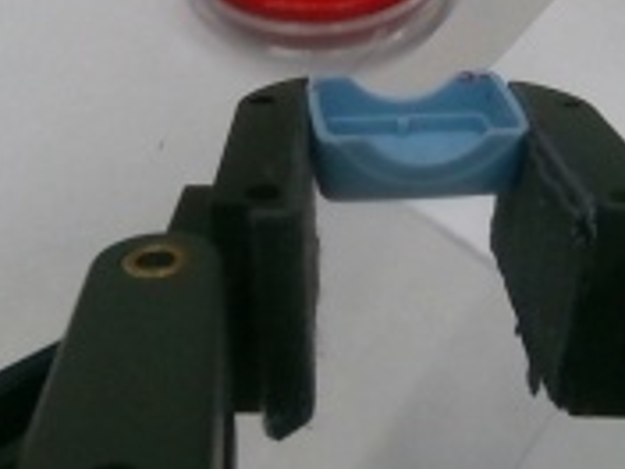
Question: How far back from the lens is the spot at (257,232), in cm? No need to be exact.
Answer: 7 cm

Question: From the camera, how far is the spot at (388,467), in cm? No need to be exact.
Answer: 15 cm

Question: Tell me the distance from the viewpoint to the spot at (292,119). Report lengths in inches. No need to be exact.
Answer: 3 in

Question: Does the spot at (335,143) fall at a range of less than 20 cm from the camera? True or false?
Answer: True

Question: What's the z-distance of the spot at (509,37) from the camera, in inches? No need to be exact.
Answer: 8 in

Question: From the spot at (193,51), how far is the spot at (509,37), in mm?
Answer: 89 mm

